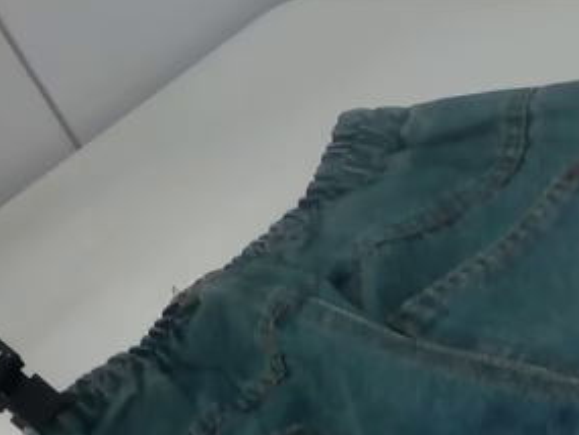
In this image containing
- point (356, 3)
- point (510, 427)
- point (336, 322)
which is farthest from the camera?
point (356, 3)

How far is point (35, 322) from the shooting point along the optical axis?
67.5 centimetres

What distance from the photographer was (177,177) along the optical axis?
2.472 ft

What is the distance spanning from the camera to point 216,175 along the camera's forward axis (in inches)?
28.60

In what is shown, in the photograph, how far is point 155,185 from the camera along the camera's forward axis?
76.3cm

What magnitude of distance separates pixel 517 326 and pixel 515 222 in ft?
0.232

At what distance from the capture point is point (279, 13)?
36.79 inches

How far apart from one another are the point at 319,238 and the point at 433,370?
150 millimetres

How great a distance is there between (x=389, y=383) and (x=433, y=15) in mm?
373

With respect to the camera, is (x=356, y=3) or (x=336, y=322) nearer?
(x=336, y=322)

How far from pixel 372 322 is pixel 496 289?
49 mm

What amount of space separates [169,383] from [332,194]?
0.135 metres

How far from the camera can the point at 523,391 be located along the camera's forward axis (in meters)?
0.400

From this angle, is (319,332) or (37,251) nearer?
(319,332)

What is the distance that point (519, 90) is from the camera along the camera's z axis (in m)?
0.585

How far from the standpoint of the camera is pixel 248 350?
521 mm

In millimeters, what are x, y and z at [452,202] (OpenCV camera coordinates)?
(70, -6, 548)

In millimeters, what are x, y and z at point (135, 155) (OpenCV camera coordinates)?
(-104, -42, 828)

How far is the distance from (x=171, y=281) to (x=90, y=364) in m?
0.066

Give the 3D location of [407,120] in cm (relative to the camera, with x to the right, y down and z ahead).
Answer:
(5.7, -4.7, 61.9)

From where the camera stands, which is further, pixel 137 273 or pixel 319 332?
pixel 137 273

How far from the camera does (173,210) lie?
713 mm

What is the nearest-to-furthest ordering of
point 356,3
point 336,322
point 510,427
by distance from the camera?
point 510,427, point 336,322, point 356,3
